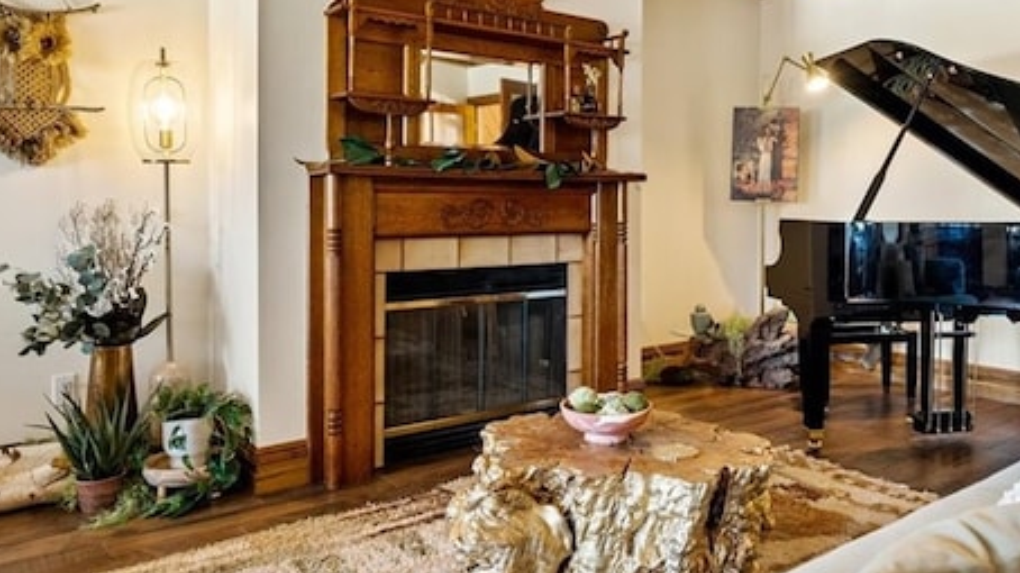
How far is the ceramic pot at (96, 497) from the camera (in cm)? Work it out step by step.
Opposite edges: (74, 488), (122, 488)
Physical size ≈ 17.8 cm
Apparent size = 122 - 74 = 48 px
Focal length ≈ 820 px
Depth = focal length × physical size / apparent size = 820 × 17.8 / 48 = 304.1 cm
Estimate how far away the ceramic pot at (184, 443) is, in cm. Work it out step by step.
Opposite edges: (192, 417), (192, 470)
Physical size ≈ 20.8 cm
Apparent size = 470 - 417 = 53 px
Depth = focal length × physical size / apparent size = 820 × 20.8 / 53 = 321.8 cm
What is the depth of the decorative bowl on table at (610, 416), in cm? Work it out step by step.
Opposite edges: (559, 412), (645, 421)
Physical size ≈ 24.0 cm
Apparent size = √((645 - 559)² + (421 - 412)²) = 86 px
Depth = focal length × physical size / apparent size = 820 × 24.0 / 86 = 228.8 cm
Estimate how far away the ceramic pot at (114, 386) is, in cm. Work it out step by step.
Opposite edges: (109, 345), (109, 417)
Physical size ≈ 28.3 cm
Apparent size = 417 - 345 = 72 px
Depth = focal length × physical size / apparent size = 820 × 28.3 / 72 = 322.3 cm
